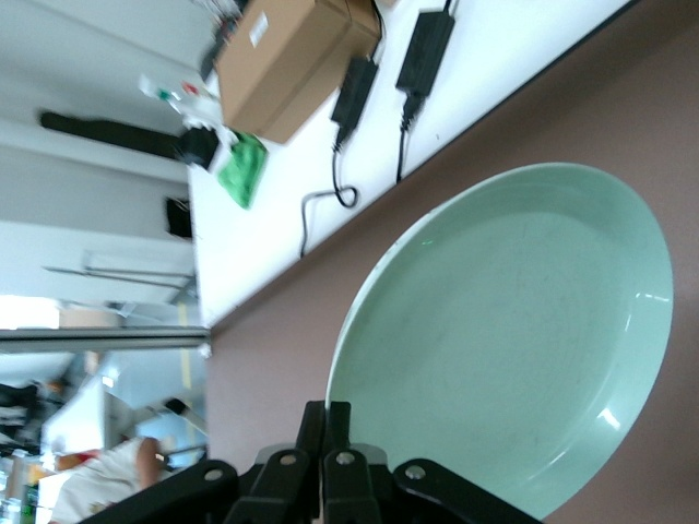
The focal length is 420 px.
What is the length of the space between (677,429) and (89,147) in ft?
7.676

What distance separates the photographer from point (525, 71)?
0.462 metres

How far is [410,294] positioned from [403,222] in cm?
41.7

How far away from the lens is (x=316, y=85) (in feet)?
2.250

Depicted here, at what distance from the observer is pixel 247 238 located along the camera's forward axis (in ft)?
2.940

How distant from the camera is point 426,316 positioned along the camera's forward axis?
0.172m

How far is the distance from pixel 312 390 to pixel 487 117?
0.478 m

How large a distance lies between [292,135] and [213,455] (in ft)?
2.313

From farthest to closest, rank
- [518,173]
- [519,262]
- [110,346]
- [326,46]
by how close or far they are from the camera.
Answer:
[110,346]
[326,46]
[519,262]
[518,173]

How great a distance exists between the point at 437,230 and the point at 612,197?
78 millimetres

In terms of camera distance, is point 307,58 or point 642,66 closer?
point 642,66

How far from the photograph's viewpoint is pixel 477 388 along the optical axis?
0.641 ft

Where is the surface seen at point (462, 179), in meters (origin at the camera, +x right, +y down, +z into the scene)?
(0.131, -0.105, 0.507)

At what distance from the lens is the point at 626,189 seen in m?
0.167

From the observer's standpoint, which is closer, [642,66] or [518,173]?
[518,173]

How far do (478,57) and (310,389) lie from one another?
53.7 cm

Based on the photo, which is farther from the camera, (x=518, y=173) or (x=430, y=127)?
(x=430, y=127)

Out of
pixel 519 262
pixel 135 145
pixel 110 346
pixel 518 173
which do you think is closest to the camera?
pixel 518 173

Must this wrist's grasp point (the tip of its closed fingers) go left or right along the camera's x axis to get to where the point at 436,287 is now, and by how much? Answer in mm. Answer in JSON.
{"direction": "right", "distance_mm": 44}

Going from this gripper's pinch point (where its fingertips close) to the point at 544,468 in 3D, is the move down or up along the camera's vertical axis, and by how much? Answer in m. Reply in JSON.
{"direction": "down", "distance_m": 0.041}

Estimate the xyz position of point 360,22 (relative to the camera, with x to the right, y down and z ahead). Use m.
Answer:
(0.012, -0.354, 0.609)

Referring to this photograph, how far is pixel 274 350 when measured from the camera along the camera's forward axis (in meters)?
0.780

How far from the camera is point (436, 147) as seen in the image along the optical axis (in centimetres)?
54.7

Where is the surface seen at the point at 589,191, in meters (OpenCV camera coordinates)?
(0.095, -0.030, 0.169)

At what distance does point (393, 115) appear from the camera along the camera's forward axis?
23.84 inches

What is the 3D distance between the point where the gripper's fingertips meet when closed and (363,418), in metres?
0.015

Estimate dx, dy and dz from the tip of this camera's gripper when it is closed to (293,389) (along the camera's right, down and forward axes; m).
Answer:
(-0.093, 0.149, 0.565)
